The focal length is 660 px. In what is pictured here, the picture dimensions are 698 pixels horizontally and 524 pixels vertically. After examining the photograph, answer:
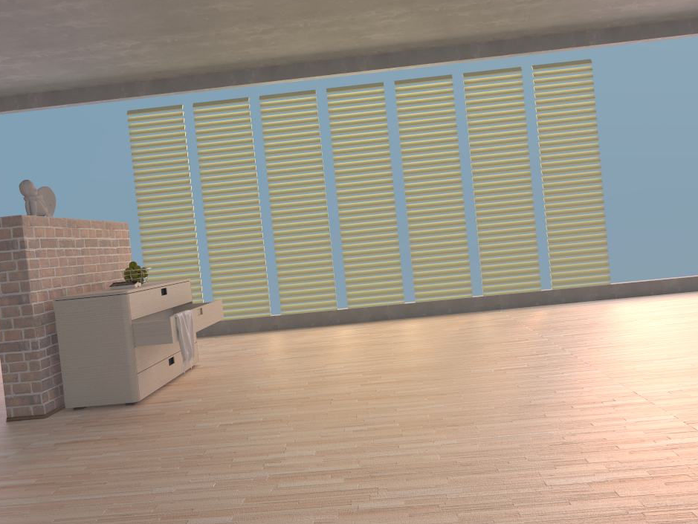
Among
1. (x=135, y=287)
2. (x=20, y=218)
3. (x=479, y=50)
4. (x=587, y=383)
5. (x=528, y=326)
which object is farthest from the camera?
(x=479, y=50)

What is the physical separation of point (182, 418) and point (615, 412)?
1.91 meters

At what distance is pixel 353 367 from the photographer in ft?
13.0

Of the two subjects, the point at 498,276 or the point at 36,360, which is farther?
the point at 498,276

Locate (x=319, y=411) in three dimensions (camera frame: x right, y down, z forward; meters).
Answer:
(-0.13, 0.68, 2.99)

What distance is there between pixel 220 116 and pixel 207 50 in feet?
2.75

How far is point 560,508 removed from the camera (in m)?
1.72

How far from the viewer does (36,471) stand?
250 cm

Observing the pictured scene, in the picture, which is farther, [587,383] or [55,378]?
[55,378]

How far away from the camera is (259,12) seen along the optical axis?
4764 mm

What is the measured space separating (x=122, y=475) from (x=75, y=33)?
145 inches

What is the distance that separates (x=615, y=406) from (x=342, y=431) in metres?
1.09

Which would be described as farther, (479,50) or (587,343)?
(479,50)

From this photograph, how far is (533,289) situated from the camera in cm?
616

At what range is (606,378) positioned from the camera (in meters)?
3.07

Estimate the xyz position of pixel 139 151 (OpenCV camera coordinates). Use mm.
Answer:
(-2002, -1050, 6310)

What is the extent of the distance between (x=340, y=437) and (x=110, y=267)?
2.51m

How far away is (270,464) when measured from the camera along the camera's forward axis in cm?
231

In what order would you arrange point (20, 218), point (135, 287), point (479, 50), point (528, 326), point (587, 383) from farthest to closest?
1. point (479, 50)
2. point (528, 326)
3. point (135, 287)
4. point (20, 218)
5. point (587, 383)

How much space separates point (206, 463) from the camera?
2.39m

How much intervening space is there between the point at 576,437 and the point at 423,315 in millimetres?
3904

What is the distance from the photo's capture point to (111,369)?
3499 mm

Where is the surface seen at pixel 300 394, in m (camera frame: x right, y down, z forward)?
(-0.25, 0.68, 3.38)
